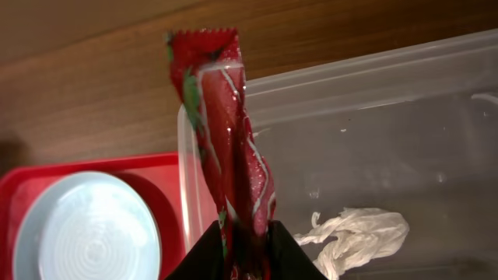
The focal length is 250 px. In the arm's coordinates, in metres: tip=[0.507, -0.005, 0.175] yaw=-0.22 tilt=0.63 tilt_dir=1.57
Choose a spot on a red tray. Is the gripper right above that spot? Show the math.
Red tray: at (148, 171)
Going straight down, the gripper lands at: (246, 232)
Gap right in the image ≈ -0.148 m
Gap up in the image ≈ 0.033 m
Image right, in the arm's axes = (cos(yaw), sin(yaw)) = (cos(-0.22), sin(-0.22)) = (0.976, -0.218)
Image up, in the arm's axes = (-sin(yaw), cos(yaw)) = (0.218, 0.976)
Move = gap right × image right + gap up × image up = -0.148 × (0.976, -0.218) + 0.033 × (0.218, 0.976) = (-0.137, 0.064) m
Goal = tip + move = (0.507, -0.005) + (-0.137, 0.064) = (0.370, 0.059) m
Distance to move = √((-0.137)² + 0.064²) = 0.151 m
Lined up (within 0.02 m)? 0.151 ≥ 0.02, so no
